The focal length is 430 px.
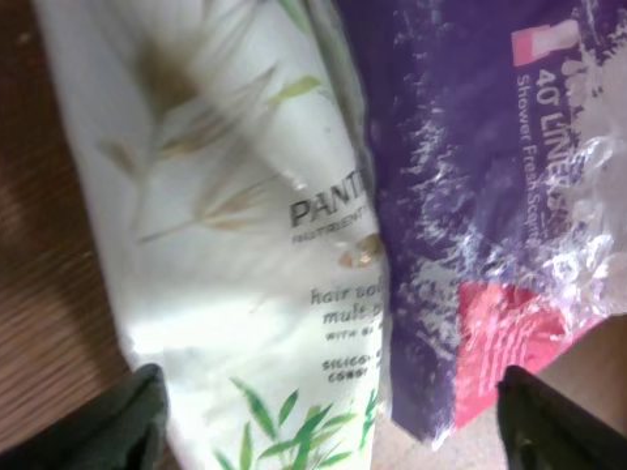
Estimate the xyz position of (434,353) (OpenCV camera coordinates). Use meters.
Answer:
(0.031, 0.031, 0.109)

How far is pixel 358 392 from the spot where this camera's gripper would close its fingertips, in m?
0.024

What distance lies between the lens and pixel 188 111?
6.7cm

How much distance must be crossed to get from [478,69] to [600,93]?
0.103 feet

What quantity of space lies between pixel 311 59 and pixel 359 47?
0.037 ft

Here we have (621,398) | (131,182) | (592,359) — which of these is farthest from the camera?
(621,398)

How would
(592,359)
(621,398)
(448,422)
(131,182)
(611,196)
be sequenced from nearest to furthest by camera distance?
(131,182) < (611,196) < (448,422) < (592,359) < (621,398)

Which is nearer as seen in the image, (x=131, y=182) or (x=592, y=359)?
(x=131, y=182)

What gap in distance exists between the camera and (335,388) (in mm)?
112

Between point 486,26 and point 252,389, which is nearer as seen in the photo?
point 486,26

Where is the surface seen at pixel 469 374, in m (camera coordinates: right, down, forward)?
(0.043, 0.038, 0.114)

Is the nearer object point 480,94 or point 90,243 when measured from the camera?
point 480,94

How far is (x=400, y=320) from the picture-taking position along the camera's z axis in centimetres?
10.9

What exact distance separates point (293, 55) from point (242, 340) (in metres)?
0.062

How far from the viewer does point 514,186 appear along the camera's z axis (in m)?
0.089

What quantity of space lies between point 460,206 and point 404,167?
15 millimetres

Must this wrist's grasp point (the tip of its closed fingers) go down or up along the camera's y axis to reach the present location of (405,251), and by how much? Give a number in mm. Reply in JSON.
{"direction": "up", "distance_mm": 31}

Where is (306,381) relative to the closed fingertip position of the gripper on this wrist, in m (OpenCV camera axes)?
(-0.005, 0.003, 0.014)

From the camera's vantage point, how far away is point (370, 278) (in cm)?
10.1

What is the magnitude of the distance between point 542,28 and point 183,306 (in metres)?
0.092

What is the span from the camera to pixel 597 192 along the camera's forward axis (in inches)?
3.75

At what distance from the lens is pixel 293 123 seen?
76 millimetres

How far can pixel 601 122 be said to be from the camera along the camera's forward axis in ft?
0.296

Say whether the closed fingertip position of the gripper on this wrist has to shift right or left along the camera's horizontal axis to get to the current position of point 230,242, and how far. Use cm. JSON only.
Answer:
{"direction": "left", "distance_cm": 1.8}

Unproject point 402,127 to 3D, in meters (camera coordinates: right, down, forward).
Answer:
(0.018, -0.021, 0.084)

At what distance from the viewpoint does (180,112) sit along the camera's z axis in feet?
0.218
